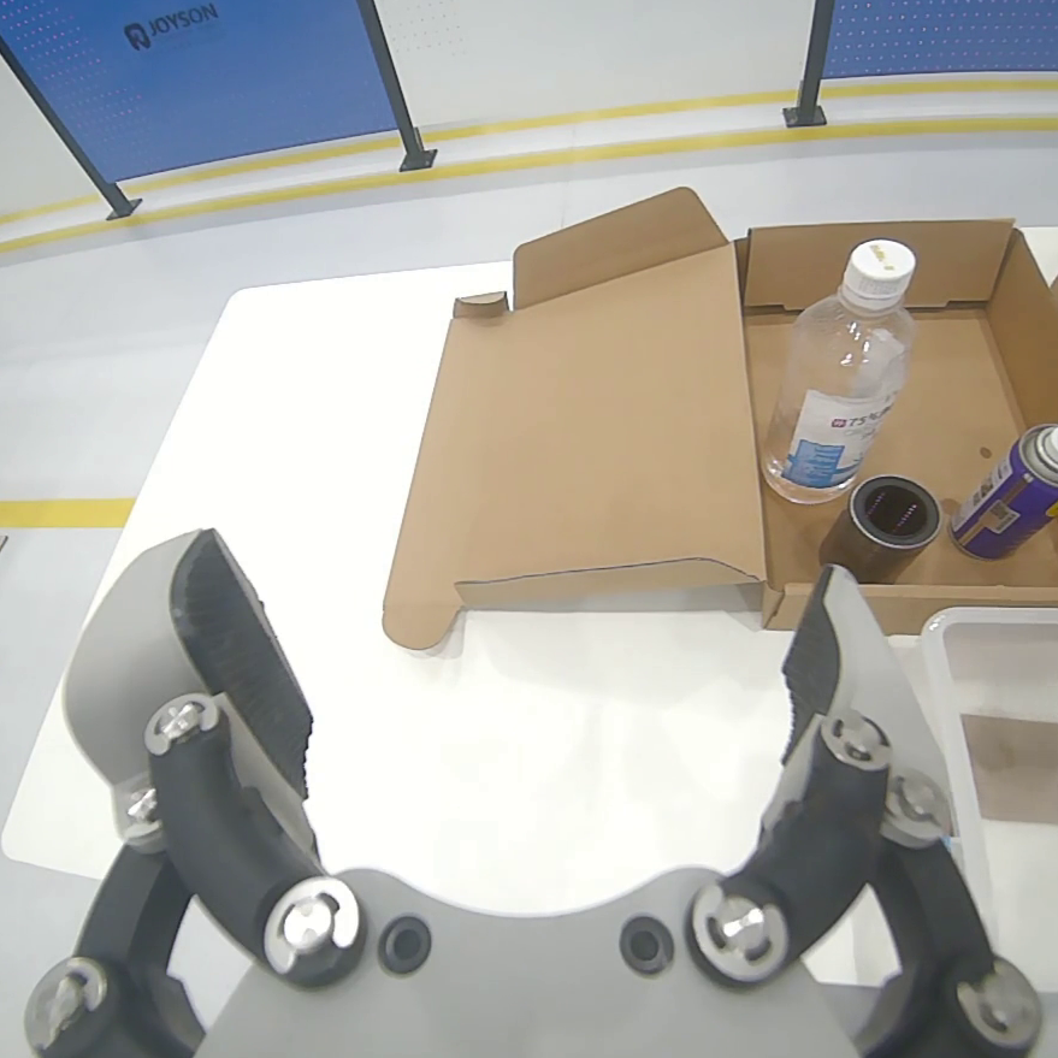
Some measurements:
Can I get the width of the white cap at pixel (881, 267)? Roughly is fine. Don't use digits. three centimetres
